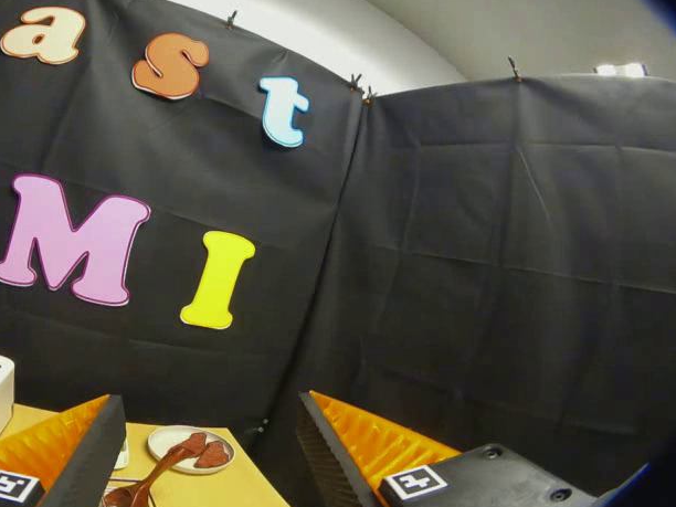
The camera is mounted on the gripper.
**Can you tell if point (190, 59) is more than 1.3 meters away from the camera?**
no

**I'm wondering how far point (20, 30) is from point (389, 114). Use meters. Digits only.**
1.343

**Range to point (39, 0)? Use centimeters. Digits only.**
48.1

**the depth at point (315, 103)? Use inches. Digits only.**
48.8

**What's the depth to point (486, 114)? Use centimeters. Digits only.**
111.0

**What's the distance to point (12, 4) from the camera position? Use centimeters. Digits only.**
41.8

